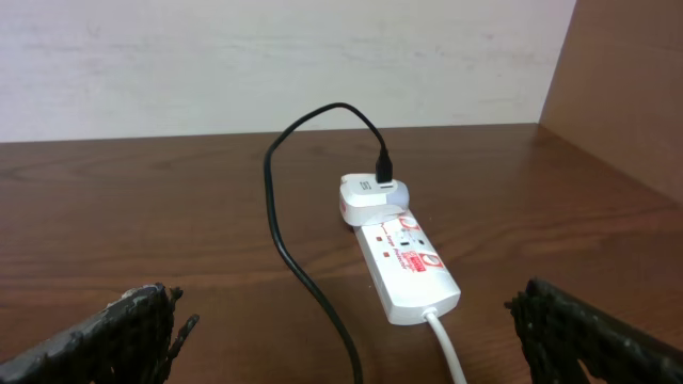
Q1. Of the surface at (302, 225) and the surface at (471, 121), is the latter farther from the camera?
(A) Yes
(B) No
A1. A

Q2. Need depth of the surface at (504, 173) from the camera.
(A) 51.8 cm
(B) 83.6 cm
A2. A

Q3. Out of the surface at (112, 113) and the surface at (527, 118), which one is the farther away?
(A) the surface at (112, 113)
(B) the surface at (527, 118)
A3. B

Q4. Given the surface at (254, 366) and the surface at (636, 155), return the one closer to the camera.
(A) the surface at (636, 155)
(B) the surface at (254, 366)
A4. B

